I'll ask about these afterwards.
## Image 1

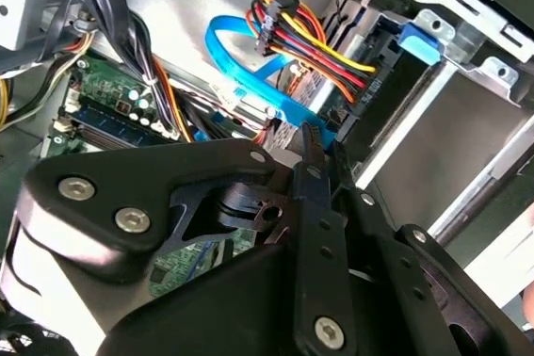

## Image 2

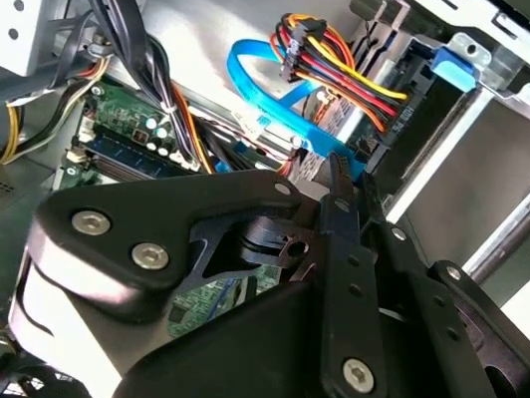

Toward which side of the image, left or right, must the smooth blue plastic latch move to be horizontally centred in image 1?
left

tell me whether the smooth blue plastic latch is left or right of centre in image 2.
right

